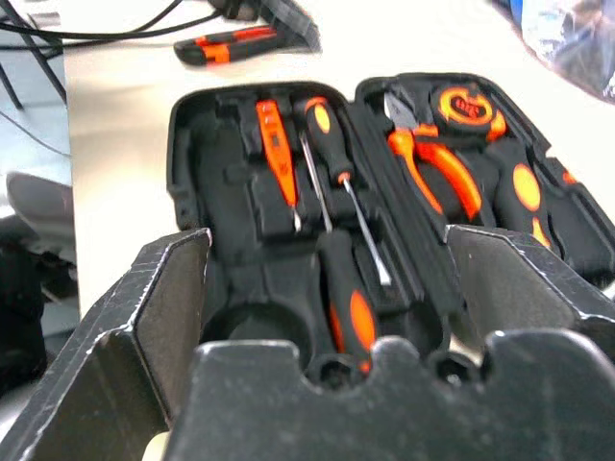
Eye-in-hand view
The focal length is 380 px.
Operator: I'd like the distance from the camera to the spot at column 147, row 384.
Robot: 0.061 meters
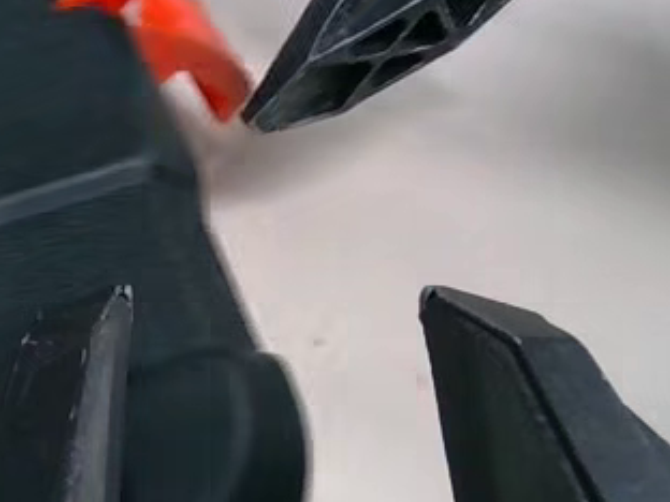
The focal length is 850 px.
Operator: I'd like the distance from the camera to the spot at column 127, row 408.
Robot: 0.095 meters
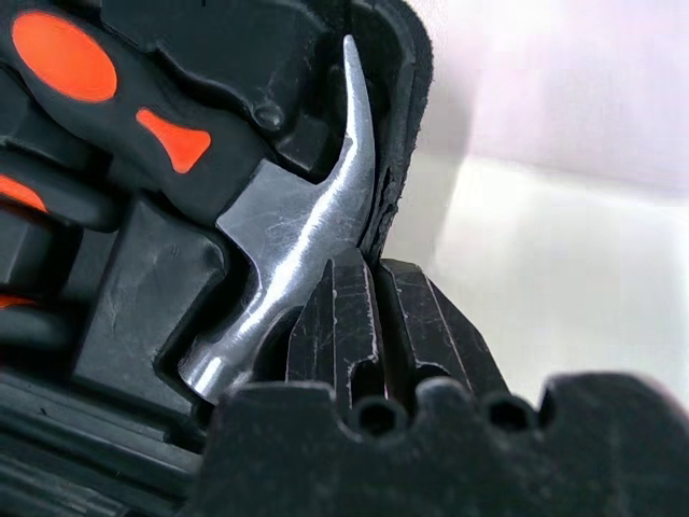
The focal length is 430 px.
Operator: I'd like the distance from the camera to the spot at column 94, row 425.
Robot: 0.107 meters
